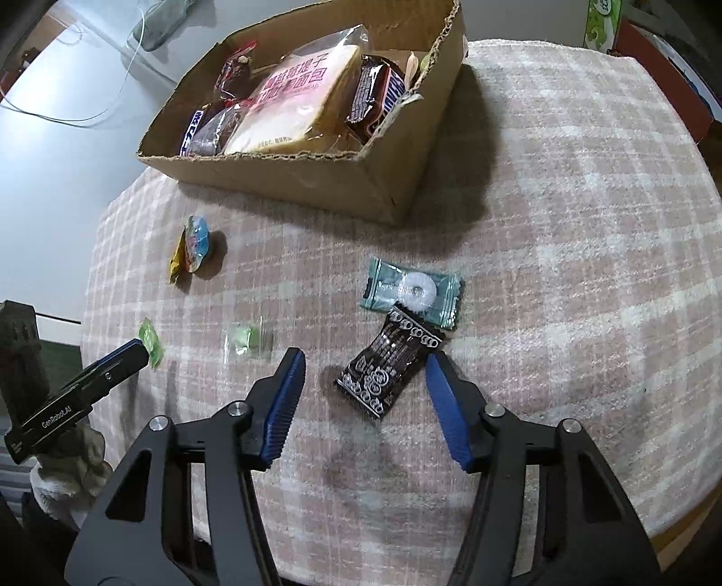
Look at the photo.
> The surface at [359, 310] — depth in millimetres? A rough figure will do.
141
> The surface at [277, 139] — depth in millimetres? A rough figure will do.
133
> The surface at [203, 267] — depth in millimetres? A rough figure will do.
188
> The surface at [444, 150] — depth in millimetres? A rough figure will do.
144
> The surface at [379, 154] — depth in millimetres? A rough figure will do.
89
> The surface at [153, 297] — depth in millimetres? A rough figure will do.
206
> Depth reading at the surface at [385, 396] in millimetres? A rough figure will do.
121
